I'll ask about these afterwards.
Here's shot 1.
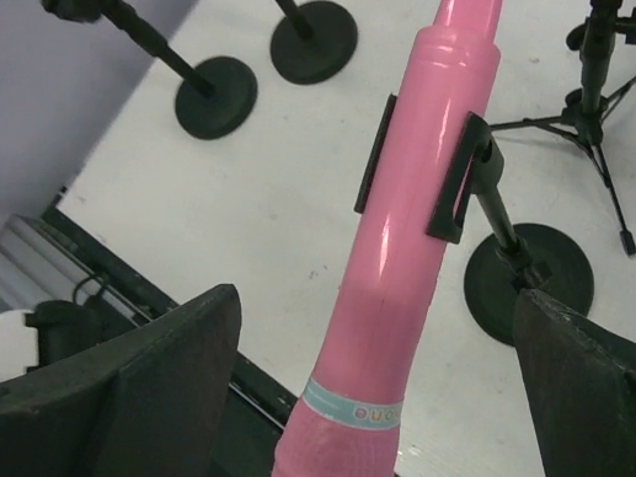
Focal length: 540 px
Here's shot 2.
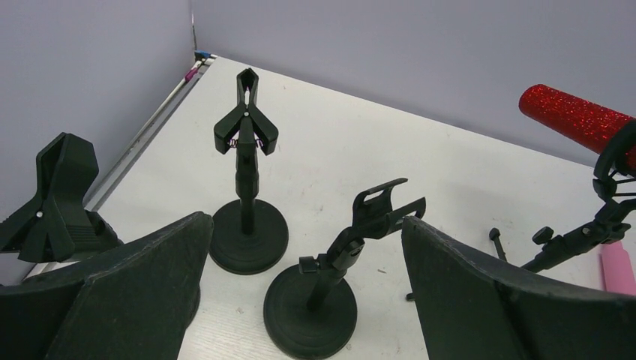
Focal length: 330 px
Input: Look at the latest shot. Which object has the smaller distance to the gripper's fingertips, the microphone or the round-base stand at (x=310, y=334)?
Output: the round-base stand
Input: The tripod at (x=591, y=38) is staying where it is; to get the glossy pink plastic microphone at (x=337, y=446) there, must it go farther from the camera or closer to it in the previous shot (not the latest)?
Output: farther
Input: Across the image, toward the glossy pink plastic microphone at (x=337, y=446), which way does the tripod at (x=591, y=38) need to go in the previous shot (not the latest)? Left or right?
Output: left
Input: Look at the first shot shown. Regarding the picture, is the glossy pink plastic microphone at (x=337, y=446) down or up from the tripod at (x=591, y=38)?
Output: down
